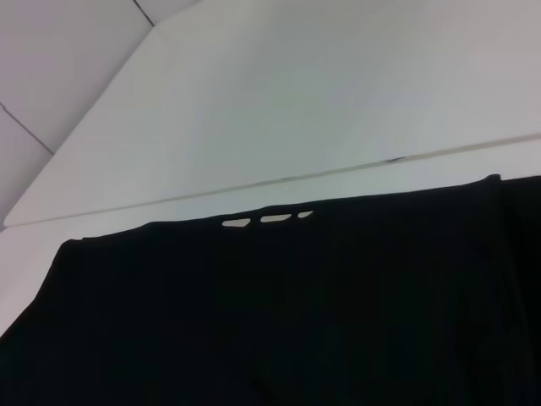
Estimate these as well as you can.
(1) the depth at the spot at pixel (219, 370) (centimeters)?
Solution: 37.4 centimeters
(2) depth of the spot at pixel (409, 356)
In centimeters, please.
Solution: 30.0 centimeters
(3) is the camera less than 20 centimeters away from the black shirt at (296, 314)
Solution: no
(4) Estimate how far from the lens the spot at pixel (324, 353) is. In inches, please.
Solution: 13.2 inches
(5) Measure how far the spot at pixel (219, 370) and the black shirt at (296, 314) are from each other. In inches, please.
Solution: 2.7 inches
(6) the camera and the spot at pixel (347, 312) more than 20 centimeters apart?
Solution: yes
